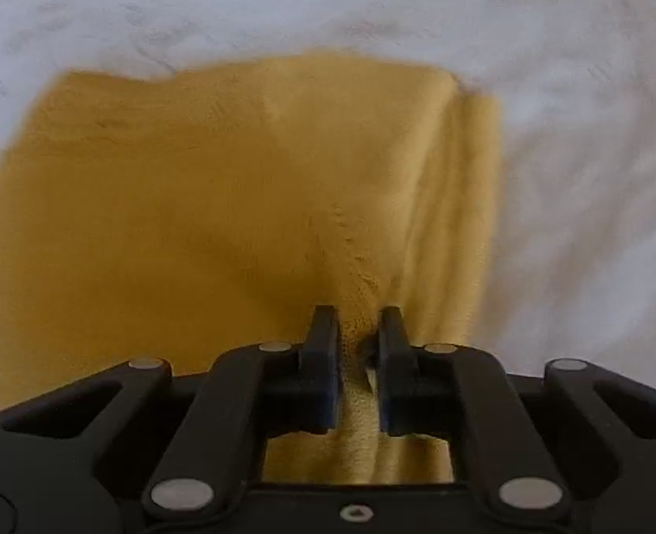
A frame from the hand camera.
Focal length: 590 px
* **the spot at pixel (x=138, y=74)/the spot at pixel (x=535, y=291) closer to camera:** the spot at pixel (x=535, y=291)
* **the spot at pixel (x=640, y=333) camera range:** 15.8 centimetres
* **the spot at pixel (x=29, y=416) observed depth:** 7.6 centimetres
* **the spot at pixel (x=539, y=128) camera depth:** 23.1 centimetres
* **closer to camera (the spot at pixel (x=293, y=258) vs the spot at pixel (x=515, y=101)):** the spot at pixel (x=293, y=258)
